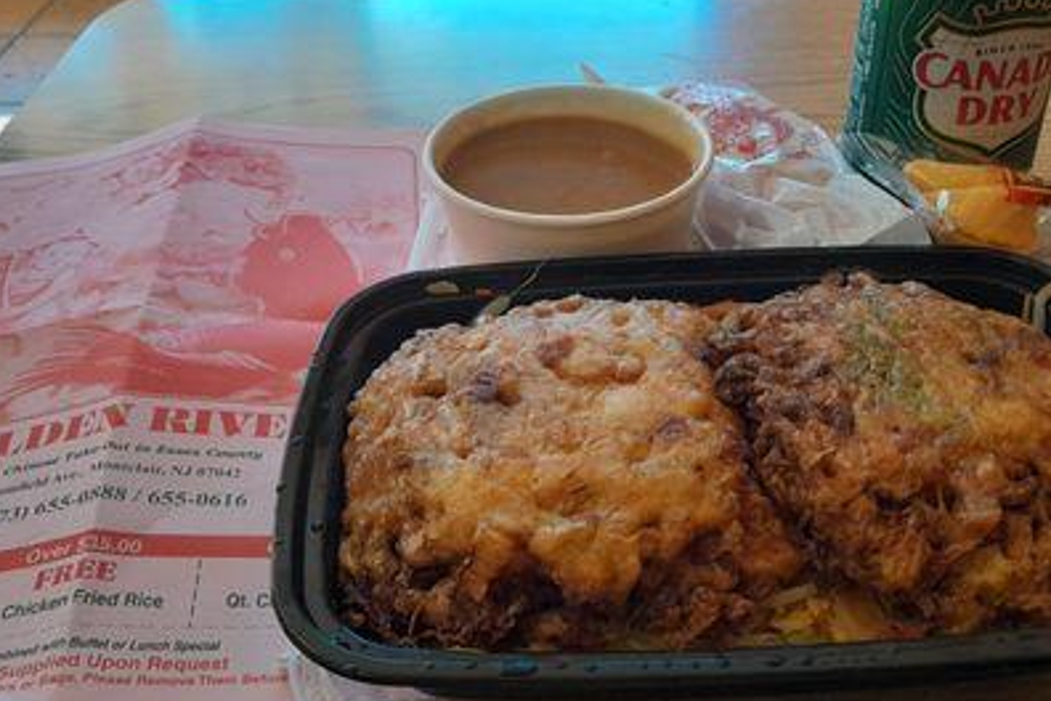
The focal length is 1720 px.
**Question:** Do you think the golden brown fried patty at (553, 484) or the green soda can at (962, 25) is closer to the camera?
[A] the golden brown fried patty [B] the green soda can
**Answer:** [A]

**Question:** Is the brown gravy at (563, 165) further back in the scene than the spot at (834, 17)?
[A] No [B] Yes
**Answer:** [A]

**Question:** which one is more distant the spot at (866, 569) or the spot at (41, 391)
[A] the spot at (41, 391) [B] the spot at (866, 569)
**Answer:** [A]

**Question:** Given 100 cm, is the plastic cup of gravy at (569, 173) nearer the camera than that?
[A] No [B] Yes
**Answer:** [B]

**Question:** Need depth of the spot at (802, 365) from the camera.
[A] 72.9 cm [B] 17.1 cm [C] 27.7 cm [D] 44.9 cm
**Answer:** [D]

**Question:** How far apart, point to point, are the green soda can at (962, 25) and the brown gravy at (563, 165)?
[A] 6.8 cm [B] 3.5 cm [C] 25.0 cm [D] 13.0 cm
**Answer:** [D]

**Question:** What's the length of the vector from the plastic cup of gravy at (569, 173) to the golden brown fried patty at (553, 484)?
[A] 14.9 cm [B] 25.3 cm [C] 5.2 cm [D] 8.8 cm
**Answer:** [A]

